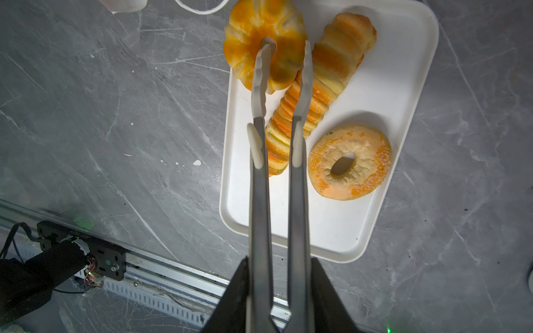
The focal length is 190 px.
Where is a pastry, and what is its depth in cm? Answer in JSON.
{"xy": [358, 139], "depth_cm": 20.5}
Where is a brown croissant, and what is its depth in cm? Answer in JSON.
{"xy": [348, 37], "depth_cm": 18.9}
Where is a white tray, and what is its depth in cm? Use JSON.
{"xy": [378, 100], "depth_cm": 22.3}
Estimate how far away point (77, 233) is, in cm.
37.3
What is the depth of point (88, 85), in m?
0.292
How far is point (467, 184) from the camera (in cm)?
23.1
